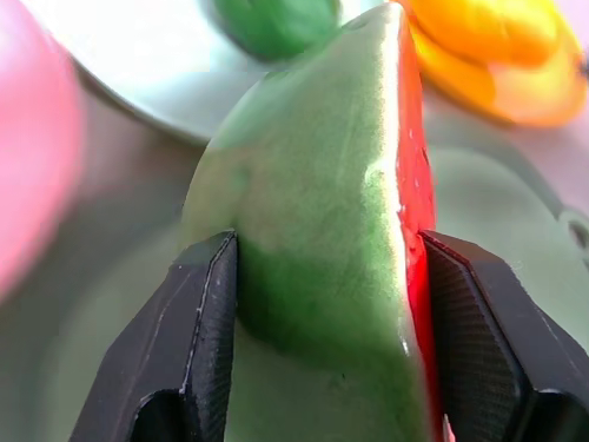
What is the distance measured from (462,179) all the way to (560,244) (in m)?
0.074

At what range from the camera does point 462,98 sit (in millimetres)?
291

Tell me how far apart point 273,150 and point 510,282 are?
53 millimetres

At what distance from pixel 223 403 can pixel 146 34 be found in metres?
0.186

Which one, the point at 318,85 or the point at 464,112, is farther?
the point at 464,112

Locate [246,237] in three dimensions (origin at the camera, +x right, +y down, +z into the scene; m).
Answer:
(-0.010, 0.004, 0.099)

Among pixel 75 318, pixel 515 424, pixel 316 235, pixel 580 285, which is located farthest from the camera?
pixel 580 285

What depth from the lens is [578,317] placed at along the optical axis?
25.8cm

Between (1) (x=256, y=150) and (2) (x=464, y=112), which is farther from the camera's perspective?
(2) (x=464, y=112)

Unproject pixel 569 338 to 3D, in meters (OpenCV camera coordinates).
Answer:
(0.039, 0.017, 0.067)

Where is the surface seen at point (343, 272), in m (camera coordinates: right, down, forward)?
(0.009, 0.009, 0.082)

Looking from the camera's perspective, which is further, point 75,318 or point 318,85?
point 75,318

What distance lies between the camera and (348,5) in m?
0.278

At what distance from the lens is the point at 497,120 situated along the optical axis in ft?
1.008

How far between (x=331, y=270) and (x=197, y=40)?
0.181 m

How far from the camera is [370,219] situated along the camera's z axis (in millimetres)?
82

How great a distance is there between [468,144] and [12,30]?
24.3 centimetres

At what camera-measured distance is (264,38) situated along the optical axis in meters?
0.228

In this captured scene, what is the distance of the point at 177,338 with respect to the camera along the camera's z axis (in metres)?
0.067

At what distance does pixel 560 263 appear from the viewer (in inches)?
10.63

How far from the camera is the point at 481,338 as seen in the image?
6.9cm

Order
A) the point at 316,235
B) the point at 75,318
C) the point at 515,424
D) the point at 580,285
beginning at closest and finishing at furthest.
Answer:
the point at 515,424
the point at 316,235
the point at 75,318
the point at 580,285
